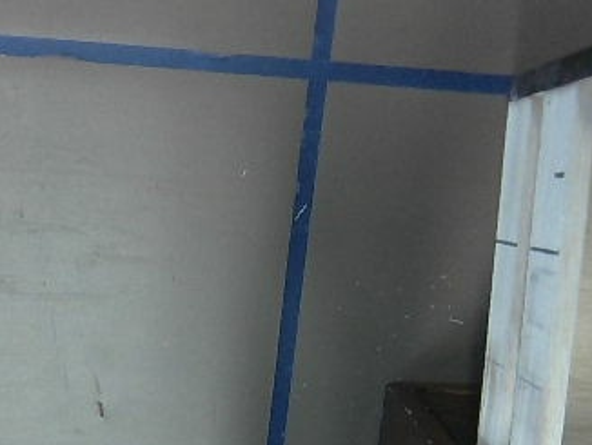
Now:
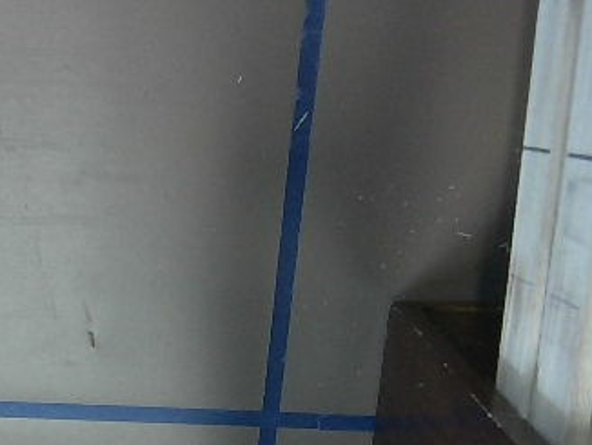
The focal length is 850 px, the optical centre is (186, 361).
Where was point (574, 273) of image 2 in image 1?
[538, 357]
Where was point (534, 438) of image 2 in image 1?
out of view
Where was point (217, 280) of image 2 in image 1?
[220, 357]
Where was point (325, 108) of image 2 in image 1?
[324, 200]
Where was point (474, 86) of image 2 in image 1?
[464, 183]
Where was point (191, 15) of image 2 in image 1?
[200, 115]
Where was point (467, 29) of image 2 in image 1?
[456, 132]
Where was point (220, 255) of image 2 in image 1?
[224, 333]
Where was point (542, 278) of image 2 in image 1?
[512, 361]
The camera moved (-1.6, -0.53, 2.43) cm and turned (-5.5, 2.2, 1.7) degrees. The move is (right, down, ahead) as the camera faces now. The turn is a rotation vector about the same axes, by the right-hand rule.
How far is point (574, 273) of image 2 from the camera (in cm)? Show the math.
Same point in image 1: (538, 357)
Lens distortion: small
Corrected for the turn = (538, 357) rotated by (5.5, -2.2, -1.7) degrees = (501, 266)
Parallax in x = 501 − 574 = -73 px
Pixels from centre = 501 − 186 = 315 px
Depth = (focal length × move right − pixels from centre × move ahead) / parallax = (850 × (-1.6) − 315 × 2.43) / (-73) = (-1360 − 765.45) / (-73) = -2125.45 / (-73) = 29.1 cm
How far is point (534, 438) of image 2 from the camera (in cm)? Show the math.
Same point in image 1: out of view, so can't triangulate
Estimated depth ≈ 30.9 cm
